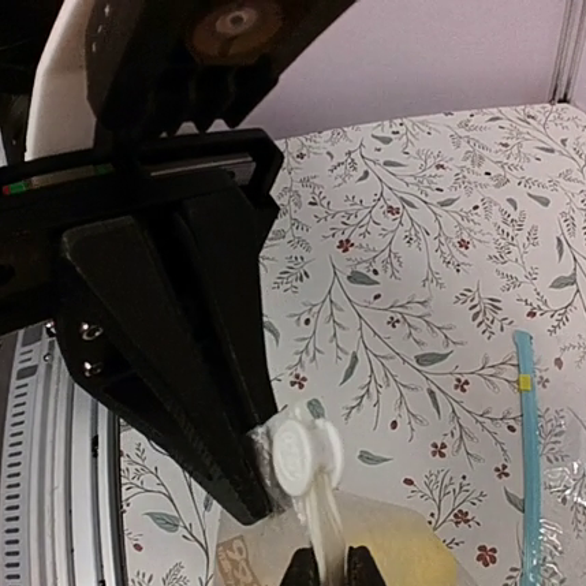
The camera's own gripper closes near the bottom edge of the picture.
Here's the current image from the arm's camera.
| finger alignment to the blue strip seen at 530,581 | 6.0 inches to the right, then 8.1 inches down. |
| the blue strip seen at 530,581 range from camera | 11.3 inches. |
